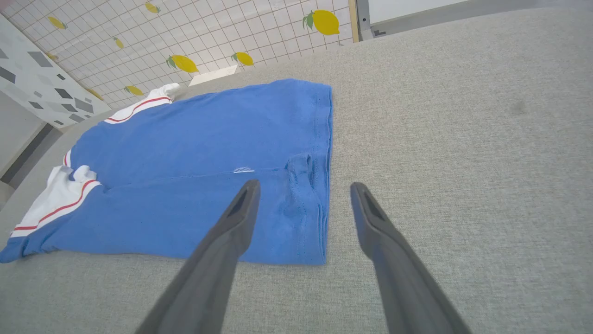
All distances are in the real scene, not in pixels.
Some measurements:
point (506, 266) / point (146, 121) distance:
46 centimetres
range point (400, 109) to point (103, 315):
37 centimetres
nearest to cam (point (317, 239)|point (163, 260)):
point (317, 239)
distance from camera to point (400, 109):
24 centimetres
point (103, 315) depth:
22 centimetres
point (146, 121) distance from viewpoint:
37 centimetres
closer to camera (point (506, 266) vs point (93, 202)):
point (506, 266)
